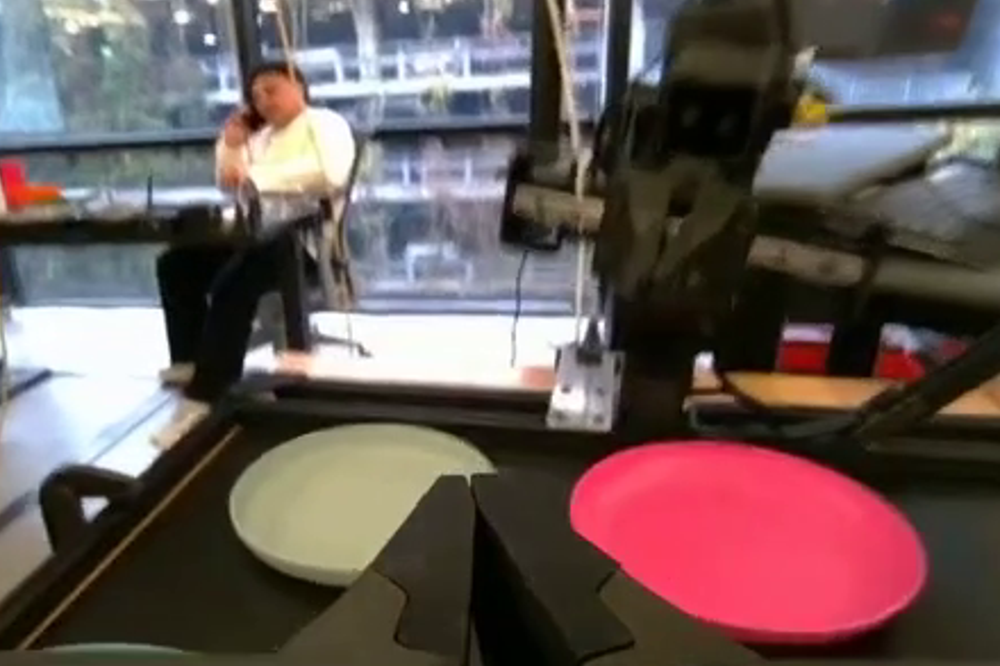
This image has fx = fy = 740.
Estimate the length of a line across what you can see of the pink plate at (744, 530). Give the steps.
Physical size ≈ 19.0 cm
Edge pixels: (601, 463), (899, 612)
Apparent size = √((899 - 601)² + (612 - 463)²) = 333 px
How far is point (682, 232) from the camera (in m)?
0.347
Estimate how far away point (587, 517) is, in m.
0.471
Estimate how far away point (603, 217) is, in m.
0.385
